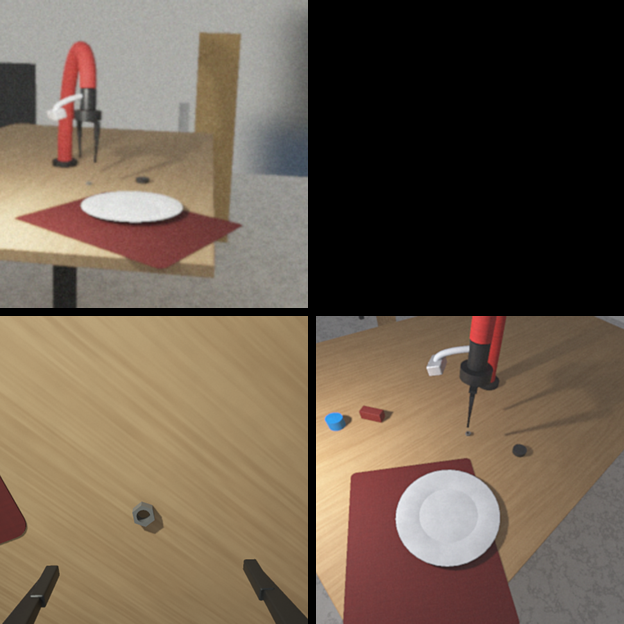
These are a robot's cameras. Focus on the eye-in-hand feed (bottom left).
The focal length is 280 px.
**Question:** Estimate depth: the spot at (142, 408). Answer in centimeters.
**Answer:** 20.1 centimeters.

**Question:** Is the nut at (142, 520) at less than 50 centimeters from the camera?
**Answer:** Yes.

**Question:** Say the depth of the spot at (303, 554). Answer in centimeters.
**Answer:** 23.5 centimeters.

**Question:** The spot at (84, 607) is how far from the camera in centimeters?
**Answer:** 25.0 centimeters.

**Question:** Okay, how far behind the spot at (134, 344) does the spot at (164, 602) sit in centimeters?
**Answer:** 6.0 centimeters.

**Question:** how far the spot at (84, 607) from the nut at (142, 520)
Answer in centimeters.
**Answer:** 10.5 centimeters.

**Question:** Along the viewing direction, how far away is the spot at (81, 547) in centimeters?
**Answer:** 23.3 centimeters.

